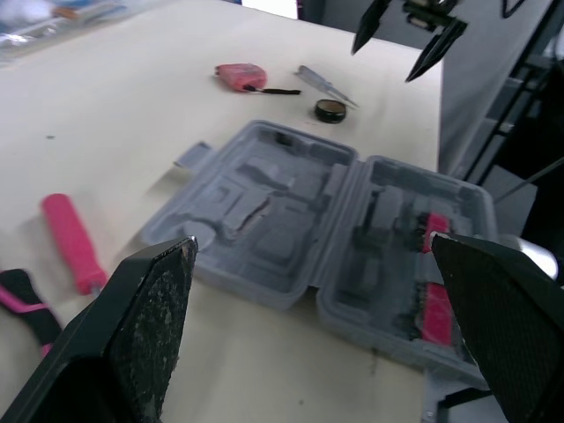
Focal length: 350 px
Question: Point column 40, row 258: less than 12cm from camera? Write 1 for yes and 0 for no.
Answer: 0

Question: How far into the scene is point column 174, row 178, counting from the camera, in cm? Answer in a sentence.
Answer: Along the camera's viewing axis, point column 174, row 178 is 30.1cm out.

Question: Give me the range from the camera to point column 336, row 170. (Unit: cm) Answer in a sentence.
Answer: Looking through the camera, point column 336, row 170 is about 32.1cm away.

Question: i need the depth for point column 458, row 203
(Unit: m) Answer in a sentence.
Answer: From the lens, point column 458, row 203 is about 0.320m away.

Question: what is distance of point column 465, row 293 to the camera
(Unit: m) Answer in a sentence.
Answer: The depth of point column 465, row 293 is 0.086m.

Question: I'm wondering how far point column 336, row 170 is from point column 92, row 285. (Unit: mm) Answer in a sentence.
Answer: The distance from point column 92, row 285 to point column 336, row 170 is 214mm.

